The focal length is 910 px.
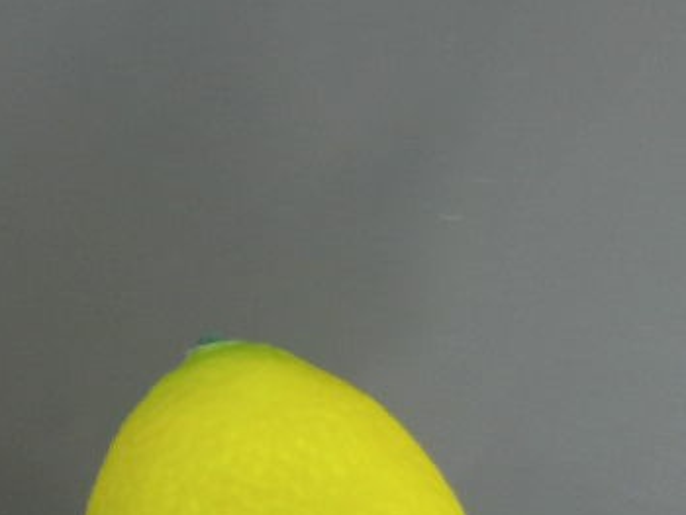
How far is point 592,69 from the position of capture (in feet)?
1.030

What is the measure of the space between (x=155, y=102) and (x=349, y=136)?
0.062 metres

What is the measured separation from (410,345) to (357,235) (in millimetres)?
37

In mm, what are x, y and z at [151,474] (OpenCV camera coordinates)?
(-31, 36, 150)

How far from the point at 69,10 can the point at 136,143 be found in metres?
0.050

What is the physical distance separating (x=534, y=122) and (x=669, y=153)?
46 mm

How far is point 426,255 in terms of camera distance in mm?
288

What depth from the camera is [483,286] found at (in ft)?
0.950

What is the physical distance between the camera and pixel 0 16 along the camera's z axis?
274mm

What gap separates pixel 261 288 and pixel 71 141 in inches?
2.90

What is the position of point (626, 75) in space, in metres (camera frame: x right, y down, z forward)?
(0.095, -0.062, 0.316)

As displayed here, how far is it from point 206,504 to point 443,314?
153 millimetres

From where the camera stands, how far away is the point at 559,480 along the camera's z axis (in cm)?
28.2

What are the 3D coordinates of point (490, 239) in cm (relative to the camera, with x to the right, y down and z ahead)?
(4.6, -0.6, 29.3)

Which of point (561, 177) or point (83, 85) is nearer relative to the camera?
point (83, 85)

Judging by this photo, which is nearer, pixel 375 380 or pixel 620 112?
pixel 375 380

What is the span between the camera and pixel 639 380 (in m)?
0.294

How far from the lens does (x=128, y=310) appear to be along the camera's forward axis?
0.265 metres

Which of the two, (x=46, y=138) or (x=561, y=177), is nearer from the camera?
(x=46, y=138)

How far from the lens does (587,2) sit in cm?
31.9

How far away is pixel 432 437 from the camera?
27.7 cm
